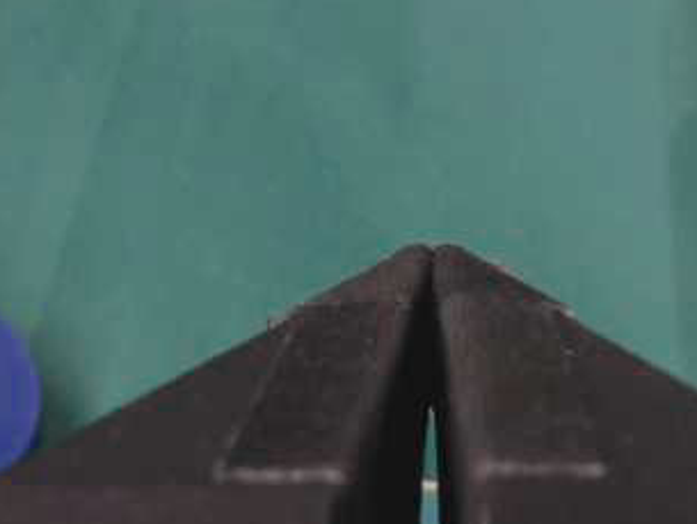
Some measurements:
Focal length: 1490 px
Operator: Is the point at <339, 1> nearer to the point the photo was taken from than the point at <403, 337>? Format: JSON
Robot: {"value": false}
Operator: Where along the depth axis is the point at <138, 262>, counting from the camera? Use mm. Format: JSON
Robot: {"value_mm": 422}
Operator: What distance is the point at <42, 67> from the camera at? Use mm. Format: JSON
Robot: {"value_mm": 464}
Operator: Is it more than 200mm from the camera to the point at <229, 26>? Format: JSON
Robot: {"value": true}
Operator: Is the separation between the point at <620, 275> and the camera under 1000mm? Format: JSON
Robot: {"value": true}
